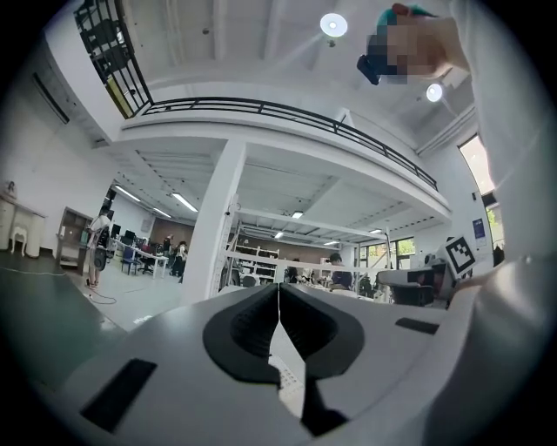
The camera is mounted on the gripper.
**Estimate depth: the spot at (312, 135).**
Depth: 4.7 ft.

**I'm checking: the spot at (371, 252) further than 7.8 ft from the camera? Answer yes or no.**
yes

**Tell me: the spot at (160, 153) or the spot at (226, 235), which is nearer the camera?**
The spot at (226, 235), by the look of it.

